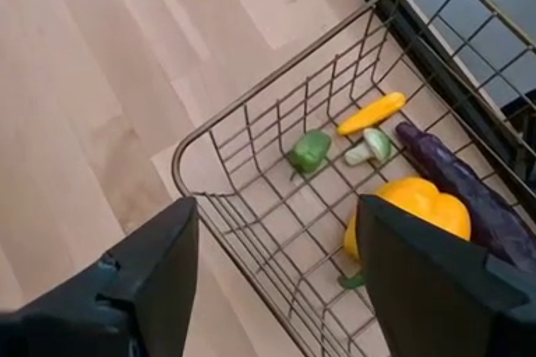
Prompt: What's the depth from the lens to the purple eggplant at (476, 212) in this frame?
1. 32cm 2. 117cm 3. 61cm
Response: 1

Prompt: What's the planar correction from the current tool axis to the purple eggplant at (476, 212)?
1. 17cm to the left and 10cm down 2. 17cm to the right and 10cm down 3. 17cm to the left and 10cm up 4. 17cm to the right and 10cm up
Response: 2

